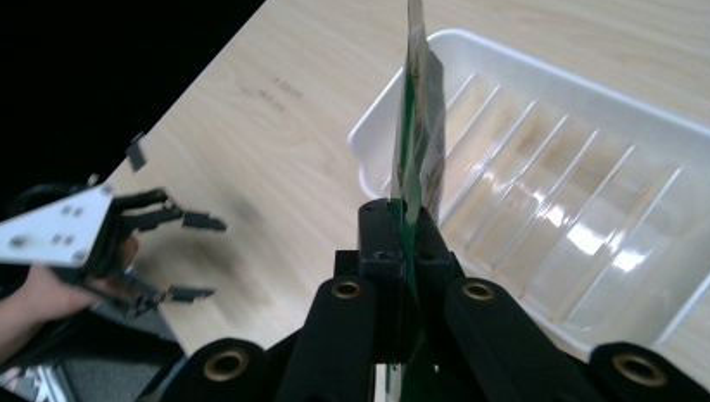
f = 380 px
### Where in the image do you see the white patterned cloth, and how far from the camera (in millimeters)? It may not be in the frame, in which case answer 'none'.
none

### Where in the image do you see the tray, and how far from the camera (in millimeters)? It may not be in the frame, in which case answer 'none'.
x=539, y=156, 324 millimetres

